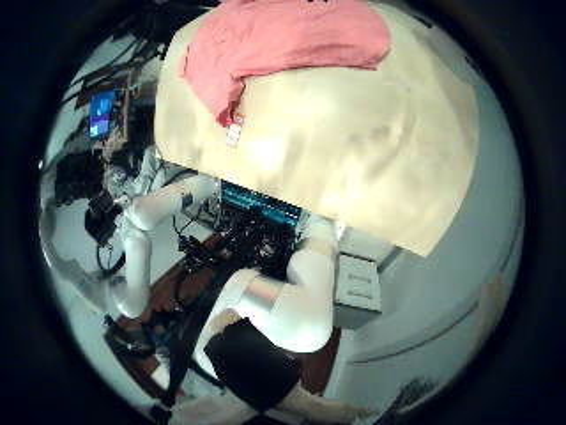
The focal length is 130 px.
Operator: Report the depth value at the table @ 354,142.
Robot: 23.6 cm.
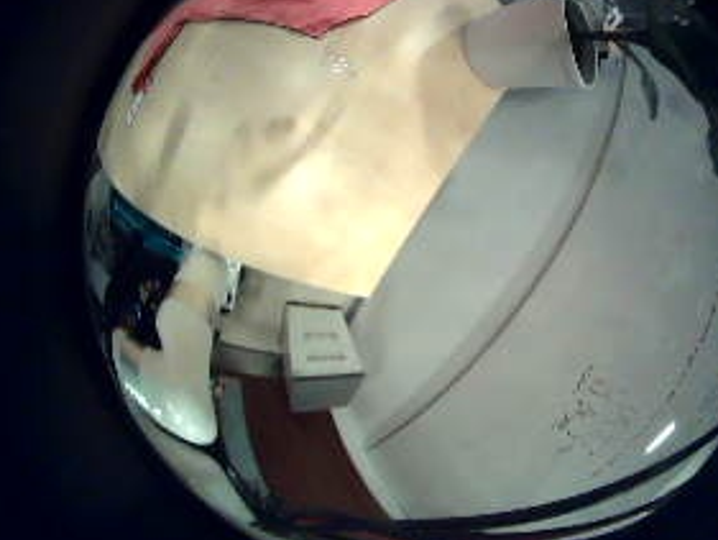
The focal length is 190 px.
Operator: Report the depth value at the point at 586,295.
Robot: 30.3 cm.
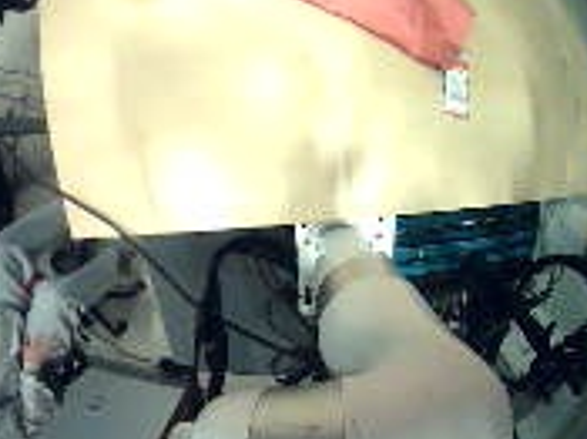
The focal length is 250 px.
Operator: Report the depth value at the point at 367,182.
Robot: 30.8 cm.
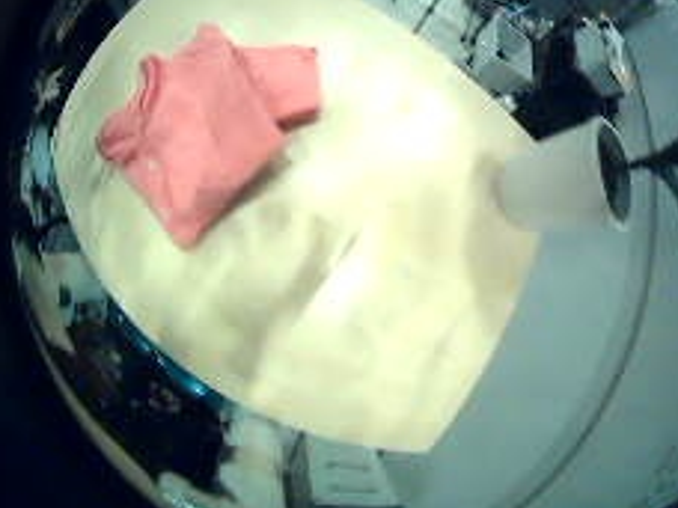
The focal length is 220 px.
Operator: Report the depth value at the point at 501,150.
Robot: 33.5 cm.
